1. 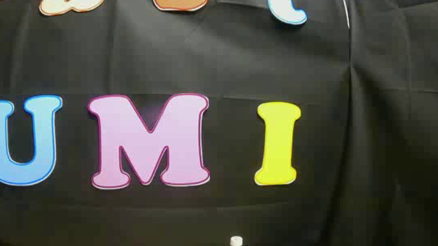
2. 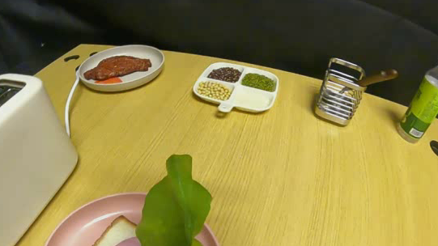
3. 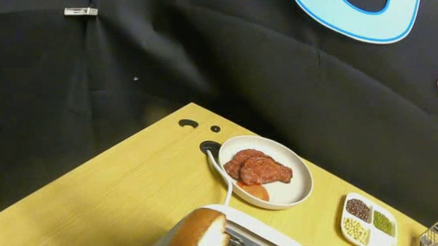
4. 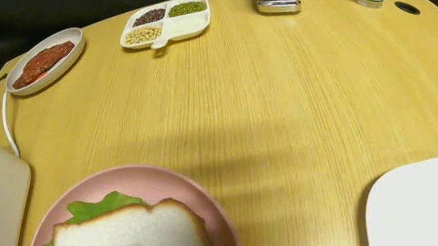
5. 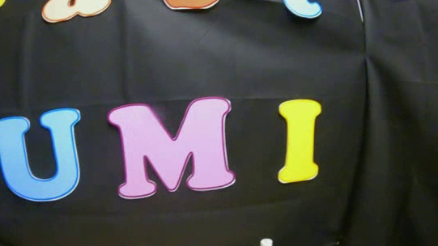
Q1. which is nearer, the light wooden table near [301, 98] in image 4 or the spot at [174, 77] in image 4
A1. the light wooden table near [301, 98] in image 4

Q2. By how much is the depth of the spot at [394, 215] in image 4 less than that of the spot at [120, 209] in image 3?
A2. 17.4 centimetres

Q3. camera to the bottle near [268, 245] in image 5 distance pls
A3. 65.9 centimetres

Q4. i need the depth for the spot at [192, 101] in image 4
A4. 29.8 centimetres

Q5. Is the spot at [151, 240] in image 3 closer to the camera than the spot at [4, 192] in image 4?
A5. no

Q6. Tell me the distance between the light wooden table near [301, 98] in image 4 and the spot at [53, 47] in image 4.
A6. 48.4 centimetres

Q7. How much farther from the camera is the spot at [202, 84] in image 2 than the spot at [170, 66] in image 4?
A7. 16.0 centimetres

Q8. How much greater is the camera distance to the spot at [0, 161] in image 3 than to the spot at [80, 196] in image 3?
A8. 15.9 centimetres

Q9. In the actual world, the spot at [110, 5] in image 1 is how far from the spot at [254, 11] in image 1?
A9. 49.3 centimetres

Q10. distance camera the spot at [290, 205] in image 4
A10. 19.8 centimetres

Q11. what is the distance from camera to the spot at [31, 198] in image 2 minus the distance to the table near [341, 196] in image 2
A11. -8.5 centimetres

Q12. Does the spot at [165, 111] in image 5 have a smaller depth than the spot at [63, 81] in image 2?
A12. no

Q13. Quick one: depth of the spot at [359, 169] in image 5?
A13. 90.1 centimetres

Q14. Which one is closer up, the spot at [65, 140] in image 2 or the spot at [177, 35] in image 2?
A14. the spot at [65, 140] in image 2

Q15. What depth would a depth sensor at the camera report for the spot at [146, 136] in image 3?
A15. 52.7 centimetres

